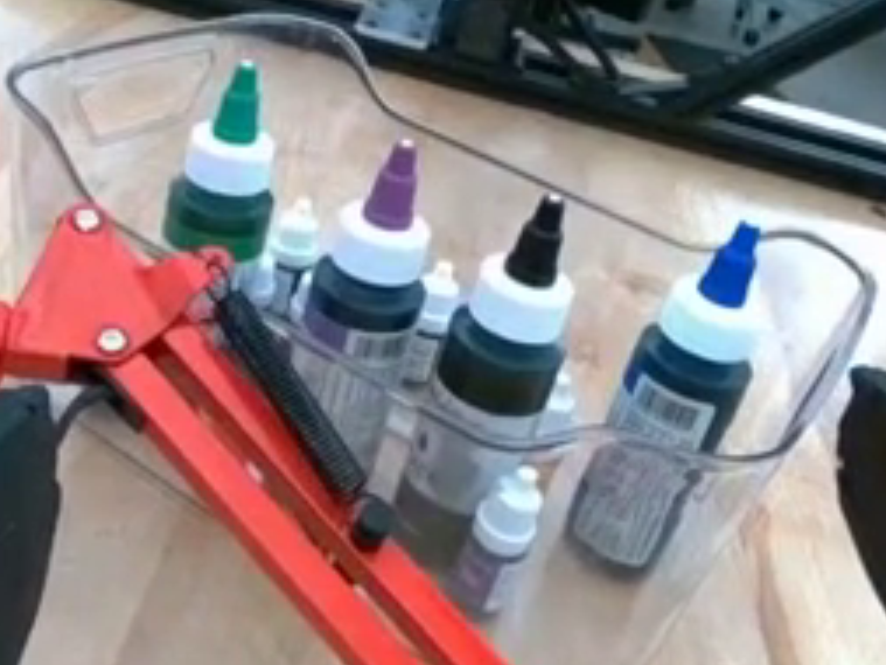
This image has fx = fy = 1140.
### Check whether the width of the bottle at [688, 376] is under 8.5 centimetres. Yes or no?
yes

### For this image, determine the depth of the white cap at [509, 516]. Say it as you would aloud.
thirty-three centimetres

